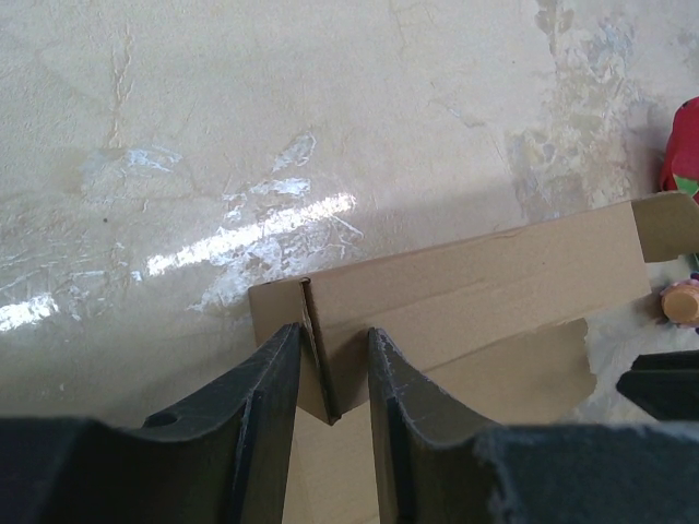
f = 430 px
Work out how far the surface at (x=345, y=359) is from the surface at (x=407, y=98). 8 inches
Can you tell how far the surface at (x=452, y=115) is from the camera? 11 inches
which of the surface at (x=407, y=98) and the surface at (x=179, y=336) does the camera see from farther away The surface at (x=407, y=98)
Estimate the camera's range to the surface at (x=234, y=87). 9 inches
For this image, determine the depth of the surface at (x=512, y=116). 12 inches
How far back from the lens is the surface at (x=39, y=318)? 7 inches
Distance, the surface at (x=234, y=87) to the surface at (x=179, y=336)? 5 inches
